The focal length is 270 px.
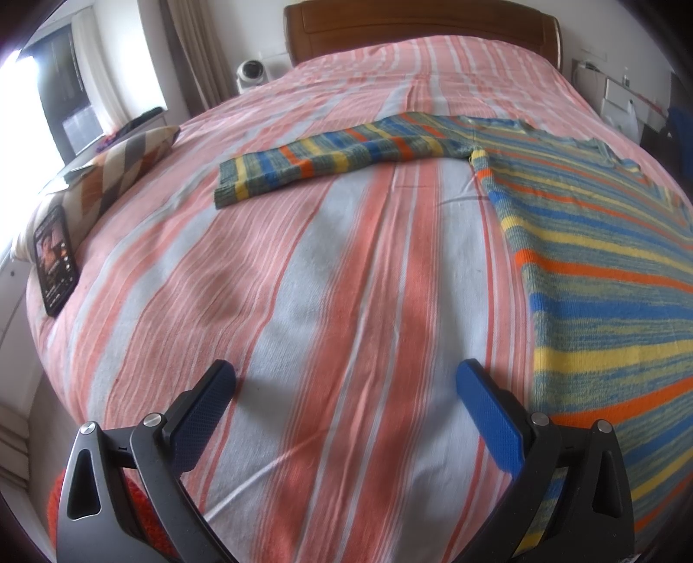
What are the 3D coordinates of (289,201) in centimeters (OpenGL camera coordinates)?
(-3.7, 6.0, -17.9)

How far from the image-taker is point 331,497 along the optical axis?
6.9cm

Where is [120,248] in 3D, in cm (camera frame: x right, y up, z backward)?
(-20.0, 3.5, -17.9)

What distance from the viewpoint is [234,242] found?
0.157 meters

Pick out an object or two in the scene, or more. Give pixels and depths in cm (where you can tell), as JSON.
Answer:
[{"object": "phone", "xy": [55, 259]}, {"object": "bed", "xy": [328, 277], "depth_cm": 12.9}, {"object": "striped sweater", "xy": [597, 277]}, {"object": "patterned pillow", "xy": [116, 169]}]

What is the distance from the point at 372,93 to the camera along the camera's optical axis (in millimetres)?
405

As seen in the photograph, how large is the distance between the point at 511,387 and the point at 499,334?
2.4cm

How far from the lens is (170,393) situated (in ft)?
0.316

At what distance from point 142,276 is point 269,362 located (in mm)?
123

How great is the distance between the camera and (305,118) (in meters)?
0.328

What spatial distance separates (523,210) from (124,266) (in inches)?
11.32

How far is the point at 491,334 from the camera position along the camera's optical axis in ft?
0.321

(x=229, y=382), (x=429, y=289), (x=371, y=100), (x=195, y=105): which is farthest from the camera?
(x=195, y=105)

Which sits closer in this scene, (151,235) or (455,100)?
(151,235)

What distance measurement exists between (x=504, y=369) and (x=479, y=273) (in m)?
0.049

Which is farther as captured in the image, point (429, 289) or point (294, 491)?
point (429, 289)

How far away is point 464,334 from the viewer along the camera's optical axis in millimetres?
100

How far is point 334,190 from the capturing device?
0.590 feet
